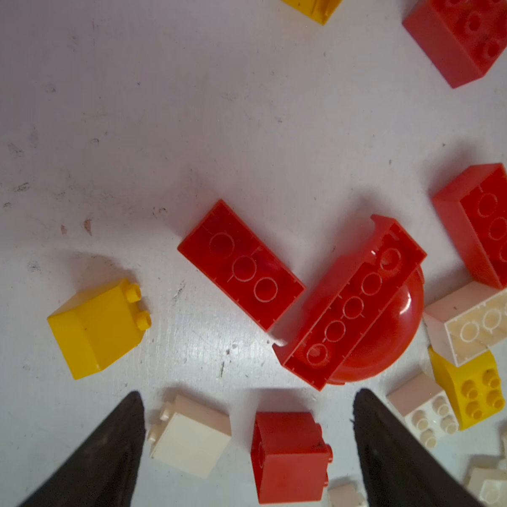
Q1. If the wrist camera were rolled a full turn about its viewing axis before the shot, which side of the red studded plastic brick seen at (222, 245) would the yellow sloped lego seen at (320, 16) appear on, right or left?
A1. Right

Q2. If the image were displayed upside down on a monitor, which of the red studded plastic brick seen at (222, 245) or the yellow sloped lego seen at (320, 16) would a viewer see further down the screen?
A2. The yellow sloped lego

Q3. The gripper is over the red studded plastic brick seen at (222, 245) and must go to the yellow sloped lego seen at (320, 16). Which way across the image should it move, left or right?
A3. Right

